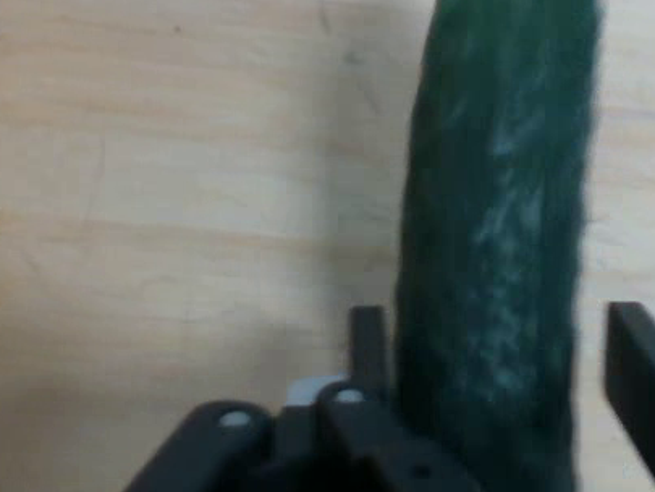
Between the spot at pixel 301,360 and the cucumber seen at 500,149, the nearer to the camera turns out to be the cucumber seen at 500,149.
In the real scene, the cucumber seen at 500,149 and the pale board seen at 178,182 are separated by 10.4 centimeters, point to point.
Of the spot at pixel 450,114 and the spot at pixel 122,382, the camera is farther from the spot at pixel 122,382.
